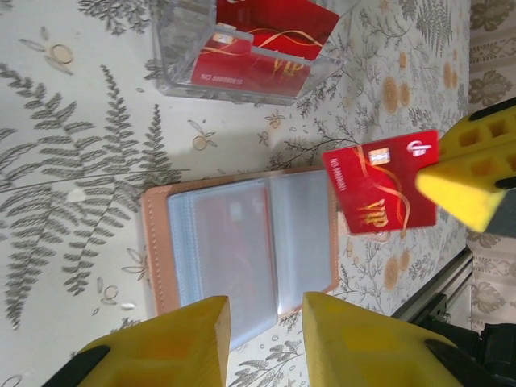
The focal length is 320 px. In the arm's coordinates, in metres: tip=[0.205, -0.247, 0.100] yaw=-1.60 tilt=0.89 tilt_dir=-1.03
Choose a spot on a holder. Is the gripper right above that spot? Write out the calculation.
Holder: at (159, 250)
Spot straight below the gripper: (139, 263)
Gap right in the image: about 0.007 m
Gap up in the image: about 0.006 m
Image right, in the arm's axes = (cos(yaw), sin(yaw)) = (cos(-1.60), sin(-1.60)) = (-0.029, -1.000)
Image up, in the arm's axes = (-sin(yaw), cos(yaw)) = (1.000, -0.029)
Move = gap right * image right + gap up * image up = 0.007 * (-0.029, -1.000) + 0.006 * (1.000, -0.029) = (0.006, -0.007) m
Target = tip + move = (0.205, -0.247) + (0.006, -0.007) = (0.211, -0.254) m
Length of the move = sqrt(0.006^2 + (-0.007)^2) = 0.009 m
Lined up (within 0.02 m)? 0.009 < 0.02, so yes
